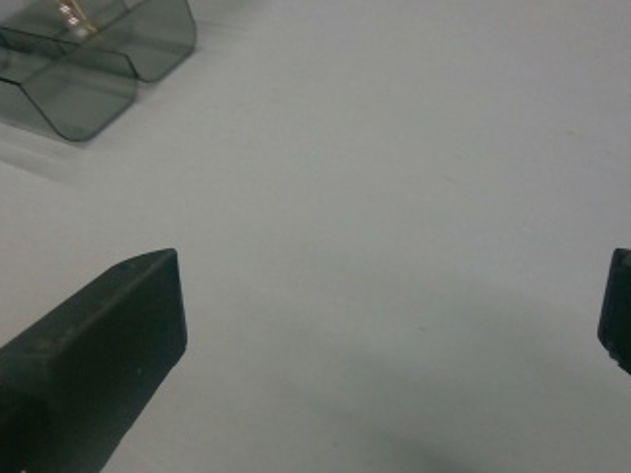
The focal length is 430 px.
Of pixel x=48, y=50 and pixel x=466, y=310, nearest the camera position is pixel x=466, y=310.
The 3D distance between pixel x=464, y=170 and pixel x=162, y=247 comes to 14.7cm.
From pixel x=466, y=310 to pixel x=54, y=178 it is 22.3cm.
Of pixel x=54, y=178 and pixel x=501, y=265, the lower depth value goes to pixel x=501, y=265.
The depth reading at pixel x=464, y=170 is 20.6cm.
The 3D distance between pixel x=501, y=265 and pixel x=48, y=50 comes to 31.2cm.
